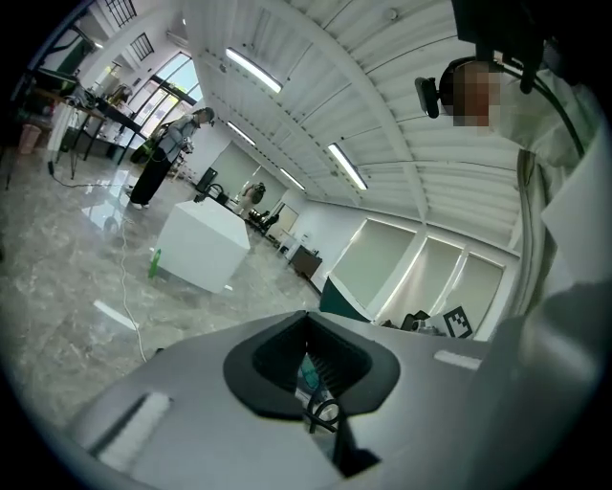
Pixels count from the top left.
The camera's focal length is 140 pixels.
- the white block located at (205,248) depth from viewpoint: 104cm
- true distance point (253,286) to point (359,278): 236cm
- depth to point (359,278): 316cm
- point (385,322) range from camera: 217cm
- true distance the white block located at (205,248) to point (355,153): 285cm
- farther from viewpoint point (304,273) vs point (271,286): point (304,273)
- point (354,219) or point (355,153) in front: point (355,153)
